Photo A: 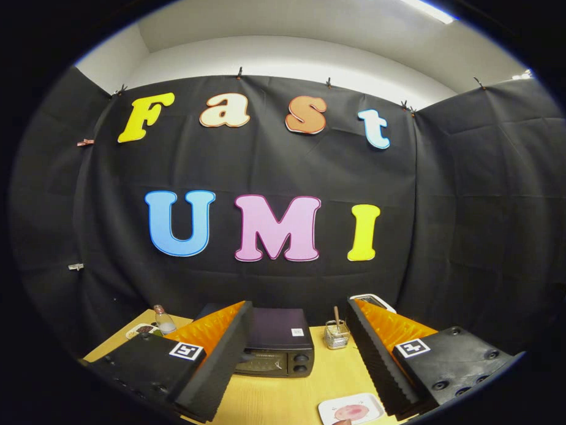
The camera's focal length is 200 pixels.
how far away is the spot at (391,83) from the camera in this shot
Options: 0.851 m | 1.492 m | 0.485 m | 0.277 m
0.851 m
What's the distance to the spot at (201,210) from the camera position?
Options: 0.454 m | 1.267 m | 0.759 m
0.759 m
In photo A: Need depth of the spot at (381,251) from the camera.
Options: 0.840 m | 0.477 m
0.840 m
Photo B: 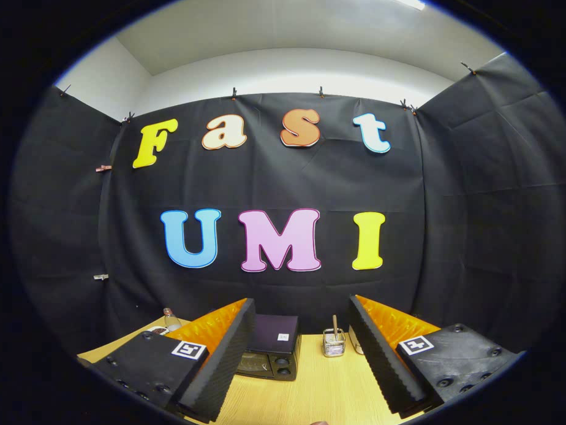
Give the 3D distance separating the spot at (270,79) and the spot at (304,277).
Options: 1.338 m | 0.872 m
1.338 m
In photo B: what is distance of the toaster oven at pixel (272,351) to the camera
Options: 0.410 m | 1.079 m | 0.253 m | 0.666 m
0.410 m
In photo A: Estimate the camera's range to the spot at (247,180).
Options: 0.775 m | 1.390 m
0.775 m
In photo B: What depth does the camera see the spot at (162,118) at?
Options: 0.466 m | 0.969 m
0.969 m
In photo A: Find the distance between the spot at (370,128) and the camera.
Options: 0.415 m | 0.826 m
0.826 m
